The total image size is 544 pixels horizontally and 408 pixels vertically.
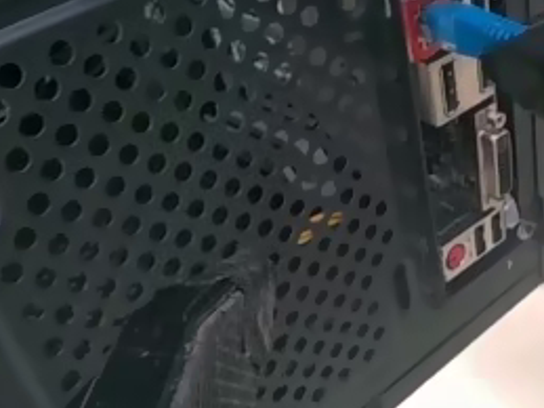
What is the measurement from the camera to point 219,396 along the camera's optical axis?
8.5cm

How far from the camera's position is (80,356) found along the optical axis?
0.638ft

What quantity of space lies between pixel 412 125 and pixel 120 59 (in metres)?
0.092

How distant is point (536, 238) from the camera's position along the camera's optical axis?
29.4 centimetres

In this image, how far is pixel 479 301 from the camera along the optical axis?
28.5cm

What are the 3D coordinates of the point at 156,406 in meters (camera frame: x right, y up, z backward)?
(-0.009, -0.017, -0.071)

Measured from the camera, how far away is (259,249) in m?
0.214

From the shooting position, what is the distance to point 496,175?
26.7 centimetres

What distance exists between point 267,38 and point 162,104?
30mm

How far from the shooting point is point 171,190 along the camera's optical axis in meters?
0.192

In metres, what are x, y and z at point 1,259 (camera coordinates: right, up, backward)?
(-0.052, -0.011, -0.174)

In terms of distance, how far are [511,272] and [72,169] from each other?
6.84 inches

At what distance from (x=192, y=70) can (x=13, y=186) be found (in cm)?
4.4

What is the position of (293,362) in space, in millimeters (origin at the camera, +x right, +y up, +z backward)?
(6, -45, -238)

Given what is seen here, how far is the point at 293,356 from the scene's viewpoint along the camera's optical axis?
23.6 centimetres

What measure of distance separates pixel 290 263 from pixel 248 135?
0.141ft

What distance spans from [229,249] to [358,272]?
0.152 ft

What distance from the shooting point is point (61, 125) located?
172mm
